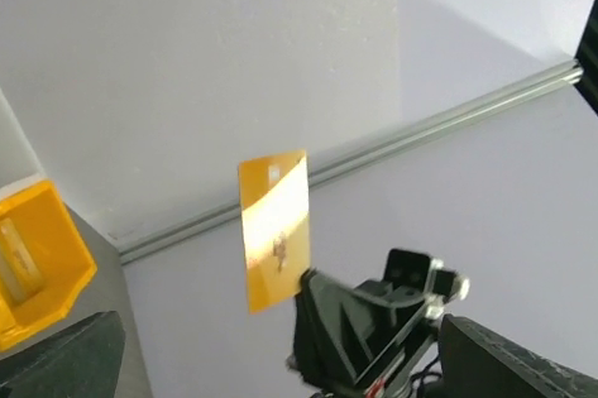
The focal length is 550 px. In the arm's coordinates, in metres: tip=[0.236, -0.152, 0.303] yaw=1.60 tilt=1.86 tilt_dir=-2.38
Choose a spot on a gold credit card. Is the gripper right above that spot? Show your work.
Gold credit card: pixel (272, 176)
Going straight down, the gripper lands: left of the picture
Gap right in the picture ≈ -0.049 m, after correcting for the viewing angle (in raw pixels, the point is right of the landing spot)
Gap up in the picture ≈ 0.147 m
Picture right, in the arm's axes = (cos(yaw), sin(yaw)) = (cos(1.60), sin(1.60)) = (-0.029, 1.000)
Picture up, in the arm's axes = (-sin(yaw), cos(yaw)) = (-1.000, -0.029)
Move = gap right × picture right + gap up × picture up = -0.049 × (-0.029, 1.000) + 0.147 × (-1.000, -0.029) = (-0.146, -0.053) m
Target = tip + move = (0.236, -0.152) + (-0.146, -0.053) = (0.090, -0.205) m
Length of the move = √((-0.146)² + (-0.053)²) = 0.155 m
Lined up (within 0.02 m)? 0.155 ≥ 0.02, so no
